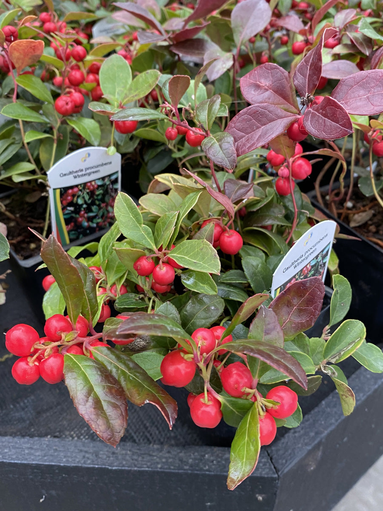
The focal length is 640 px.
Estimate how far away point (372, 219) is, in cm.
46.3
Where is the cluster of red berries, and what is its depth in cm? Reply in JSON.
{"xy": [47, 348], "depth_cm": 25.0}
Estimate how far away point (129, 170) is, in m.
0.485
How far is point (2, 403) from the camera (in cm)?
37.8
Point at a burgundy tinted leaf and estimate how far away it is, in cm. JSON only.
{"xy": [96, 396], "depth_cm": 24.7}
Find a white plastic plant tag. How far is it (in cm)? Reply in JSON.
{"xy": [84, 193], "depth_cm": 39.0}
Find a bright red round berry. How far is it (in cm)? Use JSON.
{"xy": [177, 368], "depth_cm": 24.8}
